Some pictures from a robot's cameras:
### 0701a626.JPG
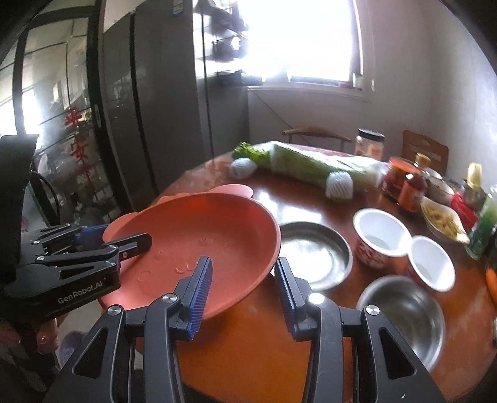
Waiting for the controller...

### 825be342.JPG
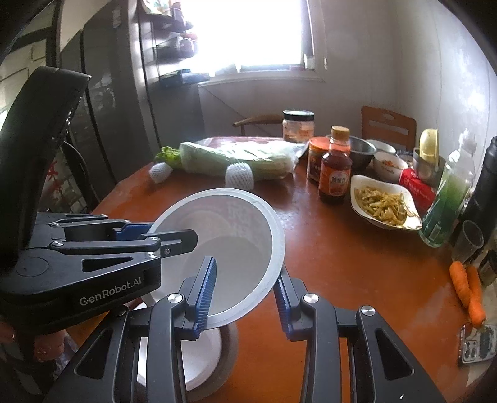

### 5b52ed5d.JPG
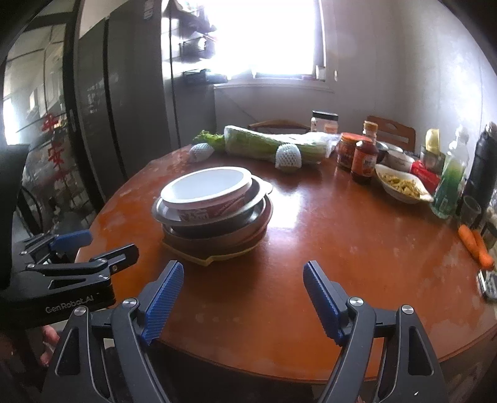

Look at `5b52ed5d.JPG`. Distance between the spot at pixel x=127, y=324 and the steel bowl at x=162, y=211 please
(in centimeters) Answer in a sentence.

The real-world distance between the spot at pixel x=127, y=324 and the steel bowl at x=162, y=211 is approximately 16.8 centimetres.

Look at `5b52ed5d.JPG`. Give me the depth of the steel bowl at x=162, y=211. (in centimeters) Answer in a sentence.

Measured from the camera, the steel bowl at x=162, y=211 is 20.9 centimetres away.

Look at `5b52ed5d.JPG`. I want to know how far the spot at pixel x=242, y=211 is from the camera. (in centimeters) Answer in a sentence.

The spot at pixel x=242, y=211 has a depth from the camera of 19.0 centimetres.

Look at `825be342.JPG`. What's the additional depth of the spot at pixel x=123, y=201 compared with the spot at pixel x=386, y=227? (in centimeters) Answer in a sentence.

The distance from the camera to the spot at pixel x=123, y=201 exceeds that to the spot at pixel x=386, y=227 by 16.0 centimetres.

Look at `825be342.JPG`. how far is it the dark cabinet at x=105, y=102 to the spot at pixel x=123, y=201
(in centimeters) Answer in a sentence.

Going straight from the dark cabinet at x=105, y=102 to the spot at pixel x=123, y=201 covers 82.6 centimetres.

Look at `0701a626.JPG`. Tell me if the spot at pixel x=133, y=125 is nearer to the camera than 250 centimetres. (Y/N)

Y

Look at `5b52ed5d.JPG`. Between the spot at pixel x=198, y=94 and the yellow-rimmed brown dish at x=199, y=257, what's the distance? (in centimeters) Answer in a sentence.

From the spot at pixel x=198, y=94 to the yellow-rimmed brown dish at x=199, y=257 it is 122.5 centimetres.

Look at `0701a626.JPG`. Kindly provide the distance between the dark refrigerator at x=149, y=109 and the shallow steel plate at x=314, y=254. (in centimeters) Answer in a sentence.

The dark refrigerator at x=149, y=109 and the shallow steel plate at x=314, y=254 are 113.4 centimetres apart.

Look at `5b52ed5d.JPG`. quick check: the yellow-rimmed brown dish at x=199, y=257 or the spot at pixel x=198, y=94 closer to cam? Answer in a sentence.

Comparing the yellow-rimmed brown dish at x=199, y=257 and the spot at pixel x=198, y=94, the smaller distance from the camera belongs to the yellow-rimmed brown dish at x=199, y=257.

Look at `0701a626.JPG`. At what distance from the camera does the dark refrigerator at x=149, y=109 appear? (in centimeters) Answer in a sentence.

Seen from the camera, the dark refrigerator at x=149, y=109 lies at a depth of 90.4 centimetres.

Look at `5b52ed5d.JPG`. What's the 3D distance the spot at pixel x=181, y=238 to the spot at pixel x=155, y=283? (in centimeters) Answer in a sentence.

The distance from the spot at pixel x=181, y=238 to the spot at pixel x=155, y=283 is 11.5 centimetres.

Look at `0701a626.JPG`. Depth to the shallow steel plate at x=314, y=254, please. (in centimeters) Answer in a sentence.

The distance between the lens and the shallow steel plate at x=314, y=254 is 28.1 centimetres.

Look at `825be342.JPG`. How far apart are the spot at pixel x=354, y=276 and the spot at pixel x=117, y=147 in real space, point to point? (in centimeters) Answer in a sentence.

Between the spot at pixel x=354, y=276 and the spot at pixel x=117, y=147, the distance is 127.2 centimetres.

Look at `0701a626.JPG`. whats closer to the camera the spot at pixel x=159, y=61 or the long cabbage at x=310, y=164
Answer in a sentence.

In the comparison between the spot at pixel x=159, y=61 and the long cabbage at x=310, y=164, the closer to the camera is the long cabbage at x=310, y=164.

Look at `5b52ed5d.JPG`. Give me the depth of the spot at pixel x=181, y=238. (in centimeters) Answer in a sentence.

Relative to the camera, the spot at pixel x=181, y=238 sits at a depth of 19.9 centimetres.

